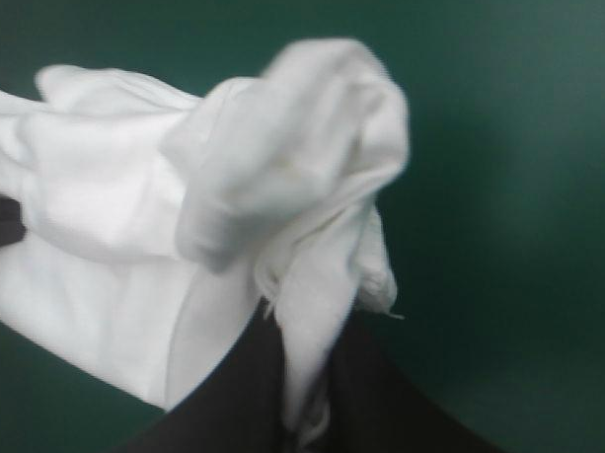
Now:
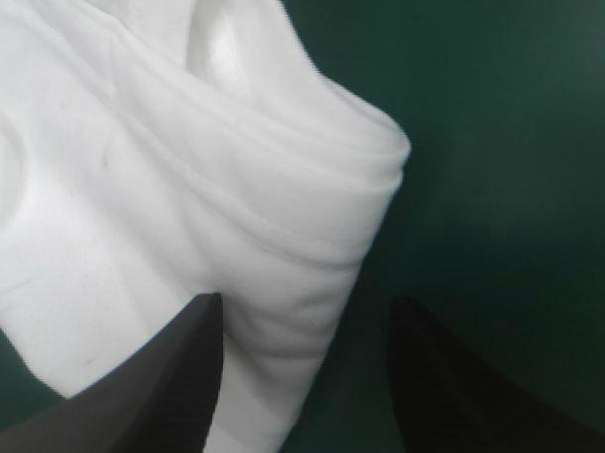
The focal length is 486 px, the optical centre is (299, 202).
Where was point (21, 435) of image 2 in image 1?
on the gripper
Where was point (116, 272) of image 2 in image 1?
out of view
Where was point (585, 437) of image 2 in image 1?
on the gripper
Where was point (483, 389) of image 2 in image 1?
on the gripper
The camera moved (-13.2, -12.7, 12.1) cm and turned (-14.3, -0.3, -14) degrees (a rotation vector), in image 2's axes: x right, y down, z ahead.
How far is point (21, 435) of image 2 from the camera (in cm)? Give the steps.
Match in image 1: it moves with the camera, so can't triangulate
Estimated depth ≈ 6.3 cm
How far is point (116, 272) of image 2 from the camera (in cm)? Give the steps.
Match in image 1: out of view, so can't triangulate
Estimated depth ≈ 15.1 cm
